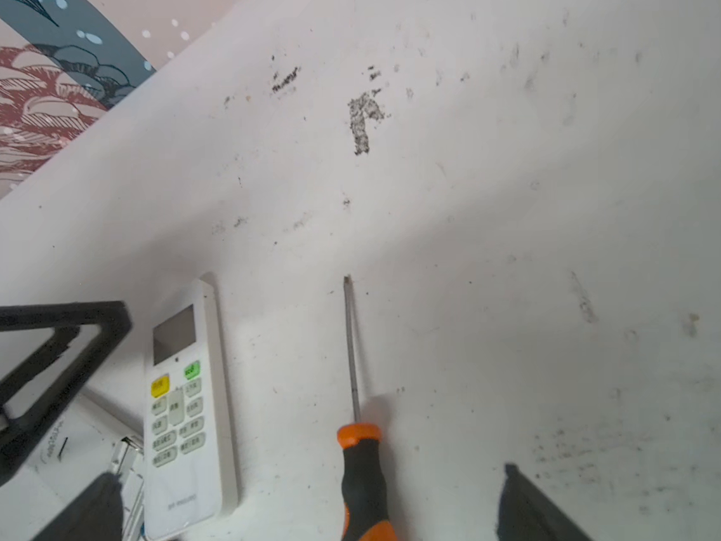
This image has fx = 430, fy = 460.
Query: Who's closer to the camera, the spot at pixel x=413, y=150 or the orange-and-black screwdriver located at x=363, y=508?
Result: The orange-and-black screwdriver located at x=363, y=508.
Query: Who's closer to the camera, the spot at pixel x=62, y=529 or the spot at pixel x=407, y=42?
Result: The spot at pixel x=62, y=529.
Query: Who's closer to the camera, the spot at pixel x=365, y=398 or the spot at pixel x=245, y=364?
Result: The spot at pixel x=365, y=398.
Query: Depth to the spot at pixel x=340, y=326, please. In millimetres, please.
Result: 229 mm.
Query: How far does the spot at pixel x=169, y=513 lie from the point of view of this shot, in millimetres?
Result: 216 mm.
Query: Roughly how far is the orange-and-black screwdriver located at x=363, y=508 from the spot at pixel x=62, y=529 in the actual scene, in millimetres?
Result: 123 mm.
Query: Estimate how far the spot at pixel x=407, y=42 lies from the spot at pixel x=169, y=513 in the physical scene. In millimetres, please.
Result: 294 mm.
